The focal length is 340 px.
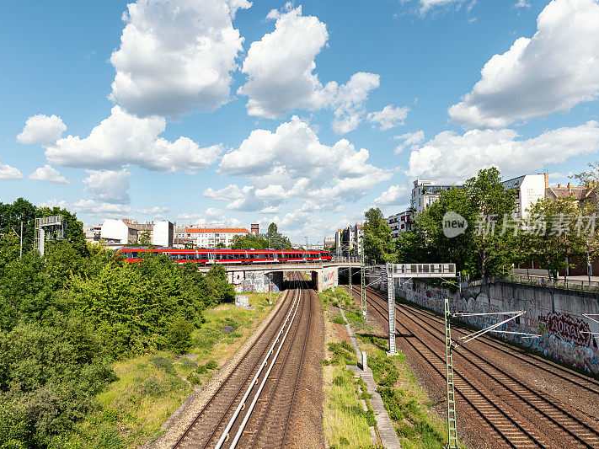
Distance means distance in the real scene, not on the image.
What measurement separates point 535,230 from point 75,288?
50298 millimetres

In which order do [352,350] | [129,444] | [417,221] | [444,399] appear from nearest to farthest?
[129,444] → [444,399] → [352,350] → [417,221]

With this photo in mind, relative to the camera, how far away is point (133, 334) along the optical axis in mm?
31051

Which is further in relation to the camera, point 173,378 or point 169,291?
point 169,291

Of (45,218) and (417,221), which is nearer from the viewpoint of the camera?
(45,218)

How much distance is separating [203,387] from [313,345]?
14095 mm

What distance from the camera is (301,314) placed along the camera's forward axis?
174ft

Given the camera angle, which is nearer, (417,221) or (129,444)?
(129,444)

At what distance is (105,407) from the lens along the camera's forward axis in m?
20.7

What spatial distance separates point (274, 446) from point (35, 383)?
47.3 ft

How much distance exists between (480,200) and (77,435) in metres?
50.8

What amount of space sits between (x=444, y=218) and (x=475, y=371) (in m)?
31.5

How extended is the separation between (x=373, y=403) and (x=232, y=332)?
22.4 m

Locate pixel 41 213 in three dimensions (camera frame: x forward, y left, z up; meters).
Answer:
(68.60, 53.40, 2.21)

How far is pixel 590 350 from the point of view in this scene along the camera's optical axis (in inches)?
1119

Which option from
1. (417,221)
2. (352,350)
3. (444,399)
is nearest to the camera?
(444,399)

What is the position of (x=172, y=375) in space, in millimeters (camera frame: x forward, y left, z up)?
(26277, 10020, -11884)

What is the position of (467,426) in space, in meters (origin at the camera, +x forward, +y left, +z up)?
(20.12, -9.94, -11.96)

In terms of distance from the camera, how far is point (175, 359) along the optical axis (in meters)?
31.4

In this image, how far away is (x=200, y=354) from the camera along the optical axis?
109 ft

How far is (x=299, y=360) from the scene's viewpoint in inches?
1212

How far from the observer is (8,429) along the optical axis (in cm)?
1525

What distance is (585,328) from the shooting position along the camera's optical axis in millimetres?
29218
